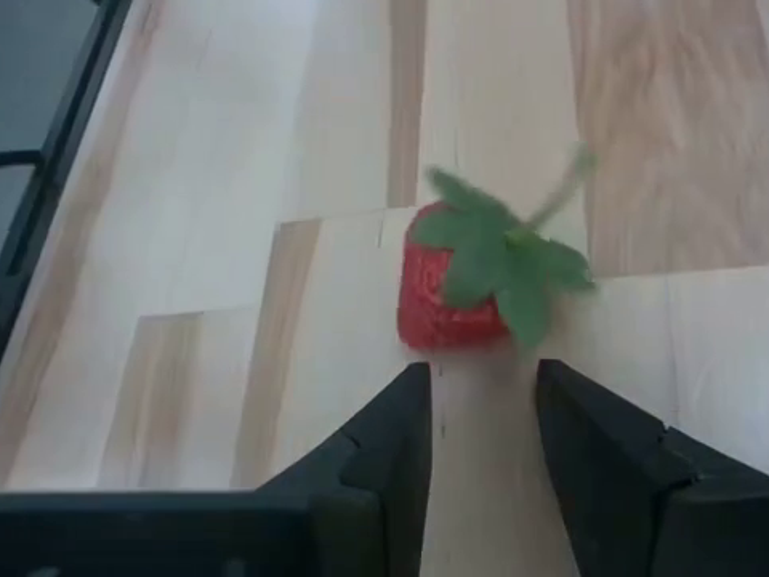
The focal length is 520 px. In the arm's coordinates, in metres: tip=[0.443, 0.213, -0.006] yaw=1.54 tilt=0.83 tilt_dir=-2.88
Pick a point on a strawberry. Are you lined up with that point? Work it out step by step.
Strawberry: pixel (458, 289)
Going straight down, the gripper lands at: (494, 388)
Offset right in the picture ≈ -0.003 m
Offset up in the picture ≈ 0.016 m
Picture right, in the arm's axes = (cos(yaw), sin(yaw)) = (cos(1.54), sin(1.54)) = (0.031, 1.000)
Picture up, in the arm's axes = (-sin(yaw), cos(yaw)) = (-1.000, 0.031)
Move = offset right × picture right + offset up × picture up = -0.003 × (0.031, 1.000) + 0.016 × (-1.000, 0.031) = (-0.016, -0.003) m
Target = tip + move = (0.443, 0.213) + (-0.016, -0.003) = (0.427, 0.210) m
Distance to move = √((-0.016)² + (-0.003)²) = 0.016 m
Lined up (within 0.02 m)? 0.016 < 0.02, so yes
